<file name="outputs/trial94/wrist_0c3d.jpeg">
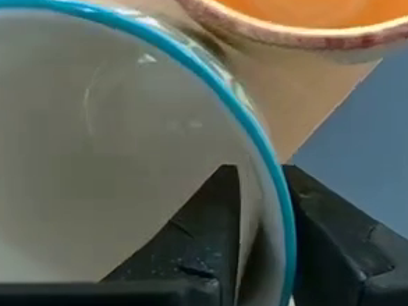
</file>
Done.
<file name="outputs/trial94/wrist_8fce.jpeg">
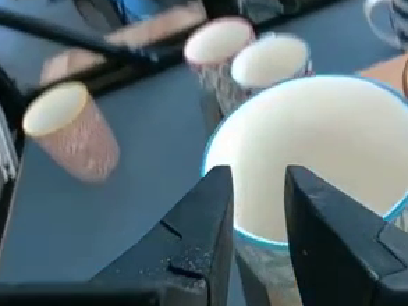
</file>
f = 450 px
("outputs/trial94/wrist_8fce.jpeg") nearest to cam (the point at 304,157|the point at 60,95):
the point at 304,157
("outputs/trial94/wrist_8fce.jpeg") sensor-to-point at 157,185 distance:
55.2 centimeters
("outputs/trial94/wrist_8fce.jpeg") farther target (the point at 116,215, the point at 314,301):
the point at 116,215
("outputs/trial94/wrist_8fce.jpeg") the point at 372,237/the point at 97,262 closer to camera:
the point at 372,237
